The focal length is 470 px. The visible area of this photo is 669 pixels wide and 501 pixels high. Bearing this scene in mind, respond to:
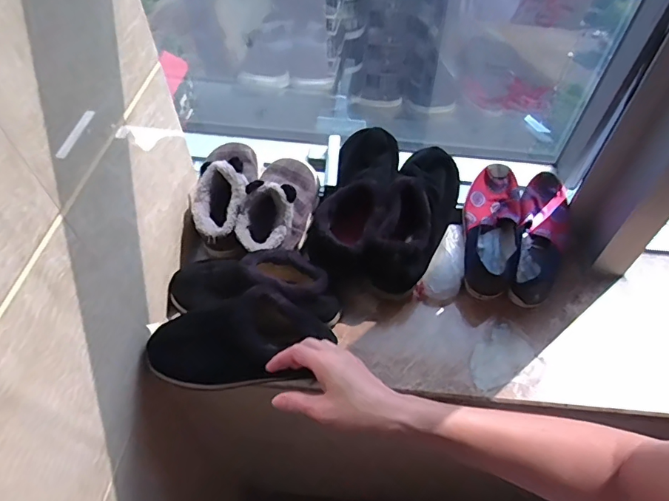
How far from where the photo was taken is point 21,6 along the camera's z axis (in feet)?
1.271

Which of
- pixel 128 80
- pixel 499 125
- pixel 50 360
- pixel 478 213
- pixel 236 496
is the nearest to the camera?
pixel 50 360

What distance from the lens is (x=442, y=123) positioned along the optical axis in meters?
0.939

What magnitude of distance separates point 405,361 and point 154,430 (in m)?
0.802

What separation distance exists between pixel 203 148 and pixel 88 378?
472 mm

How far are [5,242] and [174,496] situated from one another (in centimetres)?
100.1

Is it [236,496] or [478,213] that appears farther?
[236,496]

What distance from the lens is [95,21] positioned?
1.581 ft

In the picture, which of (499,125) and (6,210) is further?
(499,125)

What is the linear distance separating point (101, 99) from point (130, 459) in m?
0.951

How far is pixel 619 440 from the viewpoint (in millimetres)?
398

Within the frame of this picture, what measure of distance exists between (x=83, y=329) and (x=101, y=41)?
29.2cm

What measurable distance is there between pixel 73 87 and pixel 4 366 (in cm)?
24.9

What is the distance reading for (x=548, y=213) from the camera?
0.738 metres

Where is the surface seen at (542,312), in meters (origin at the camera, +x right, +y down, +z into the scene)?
(0.309, 0.093, 0.675)

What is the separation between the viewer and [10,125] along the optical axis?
390 millimetres

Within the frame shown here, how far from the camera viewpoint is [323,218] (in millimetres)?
685

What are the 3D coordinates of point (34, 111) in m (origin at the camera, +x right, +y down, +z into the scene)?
(-0.245, -0.114, 0.413)

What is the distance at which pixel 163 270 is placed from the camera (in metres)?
0.689

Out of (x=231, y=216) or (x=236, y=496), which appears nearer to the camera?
(x=231, y=216)

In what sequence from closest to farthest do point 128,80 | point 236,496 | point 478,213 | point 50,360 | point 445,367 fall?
1. point 50,360
2. point 128,80
3. point 445,367
4. point 478,213
5. point 236,496

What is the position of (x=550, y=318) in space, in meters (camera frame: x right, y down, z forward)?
(0.319, 0.100, 0.673)

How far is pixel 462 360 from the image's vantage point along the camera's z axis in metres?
0.660
